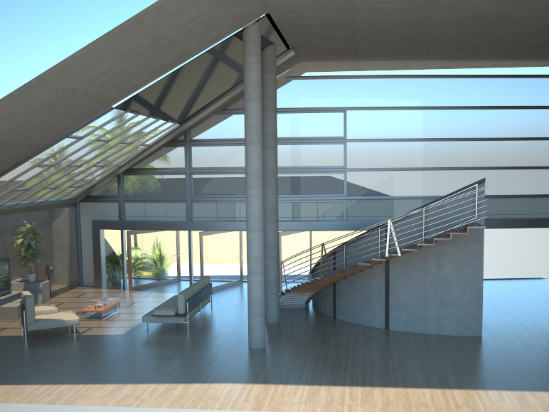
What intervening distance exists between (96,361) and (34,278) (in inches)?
288

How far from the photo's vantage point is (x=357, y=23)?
14326 mm

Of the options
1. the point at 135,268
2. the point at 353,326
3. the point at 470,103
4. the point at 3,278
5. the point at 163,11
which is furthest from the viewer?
the point at 135,268

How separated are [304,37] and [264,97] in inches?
70.8

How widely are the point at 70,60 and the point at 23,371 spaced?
6.13 metres

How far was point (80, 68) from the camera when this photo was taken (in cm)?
1088

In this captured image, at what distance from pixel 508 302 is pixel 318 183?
21.8 feet

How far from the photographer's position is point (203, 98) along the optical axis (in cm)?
1713

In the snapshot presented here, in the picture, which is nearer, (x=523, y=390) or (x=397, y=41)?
(x=523, y=390)

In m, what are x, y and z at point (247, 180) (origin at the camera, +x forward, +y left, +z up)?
(13.51, 0.58, 0.54)

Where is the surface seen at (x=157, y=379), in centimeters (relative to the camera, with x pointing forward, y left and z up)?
(1172, 218, -324)

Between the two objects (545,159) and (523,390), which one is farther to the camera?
(545,159)

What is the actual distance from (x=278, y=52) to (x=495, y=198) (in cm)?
836

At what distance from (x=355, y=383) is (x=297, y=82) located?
10837mm

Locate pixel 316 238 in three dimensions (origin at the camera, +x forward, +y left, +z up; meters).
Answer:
(35.97, -2.42, -1.83)

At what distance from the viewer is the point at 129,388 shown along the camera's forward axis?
37.0ft

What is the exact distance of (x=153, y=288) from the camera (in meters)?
21.0

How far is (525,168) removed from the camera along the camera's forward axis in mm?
19538

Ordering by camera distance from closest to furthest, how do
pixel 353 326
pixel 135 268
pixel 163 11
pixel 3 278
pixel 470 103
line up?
1. pixel 163 11
2. pixel 353 326
3. pixel 3 278
4. pixel 470 103
5. pixel 135 268

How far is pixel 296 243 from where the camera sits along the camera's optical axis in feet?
66.6

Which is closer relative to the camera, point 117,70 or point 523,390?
point 523,390

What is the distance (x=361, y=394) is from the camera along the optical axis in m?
10.7

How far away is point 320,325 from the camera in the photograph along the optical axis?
1557cm
